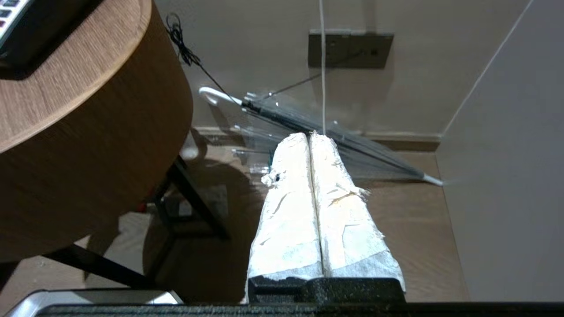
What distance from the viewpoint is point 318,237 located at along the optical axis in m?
0.078

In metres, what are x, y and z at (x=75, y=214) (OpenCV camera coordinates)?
(-0.228, 0.059, 0.306)

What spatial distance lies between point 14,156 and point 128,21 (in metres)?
0.190

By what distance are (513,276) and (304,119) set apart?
1.820 feet

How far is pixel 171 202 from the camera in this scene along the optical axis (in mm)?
838

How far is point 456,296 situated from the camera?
68.8cm

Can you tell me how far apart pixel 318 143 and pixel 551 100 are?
55.1 centimetres

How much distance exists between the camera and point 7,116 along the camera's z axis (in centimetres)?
25.2

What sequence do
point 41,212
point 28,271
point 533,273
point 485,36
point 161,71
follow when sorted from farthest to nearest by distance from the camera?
point 28,271 → point 485,36 → point 533,273 → point 161,71 → point 41,212

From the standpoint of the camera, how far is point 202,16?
0.580 m

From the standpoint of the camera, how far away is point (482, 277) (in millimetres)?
626

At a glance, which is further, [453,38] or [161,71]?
[453,38]

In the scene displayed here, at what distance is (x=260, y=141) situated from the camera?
79.7 cm

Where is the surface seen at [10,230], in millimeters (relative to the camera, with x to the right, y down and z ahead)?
(-272, 70, 279)

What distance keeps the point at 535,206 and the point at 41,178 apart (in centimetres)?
68.8

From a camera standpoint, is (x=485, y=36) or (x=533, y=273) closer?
(x=533, y=273)

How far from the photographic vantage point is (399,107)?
2.502 ft

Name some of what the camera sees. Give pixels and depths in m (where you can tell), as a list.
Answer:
- wooden floor (409, 228): 0.771 m
- folded clear umbrella (308, 127)
